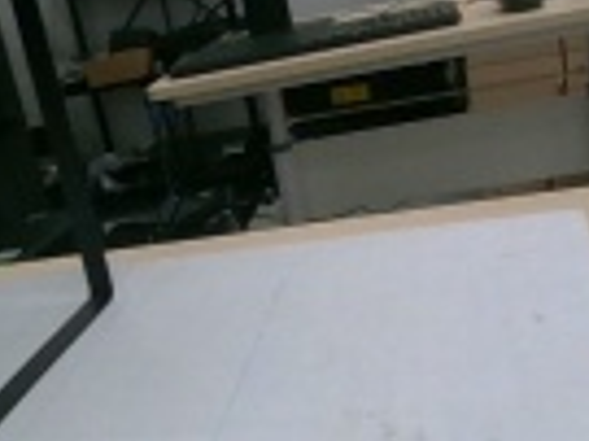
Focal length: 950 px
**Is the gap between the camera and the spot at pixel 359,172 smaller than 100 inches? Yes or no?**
Yes

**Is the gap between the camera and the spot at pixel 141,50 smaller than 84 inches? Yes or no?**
No

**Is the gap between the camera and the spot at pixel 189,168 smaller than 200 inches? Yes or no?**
Yes

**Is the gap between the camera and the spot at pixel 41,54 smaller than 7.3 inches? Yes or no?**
No

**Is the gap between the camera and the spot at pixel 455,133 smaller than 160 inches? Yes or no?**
Yes

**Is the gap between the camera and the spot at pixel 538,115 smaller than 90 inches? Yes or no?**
Yes

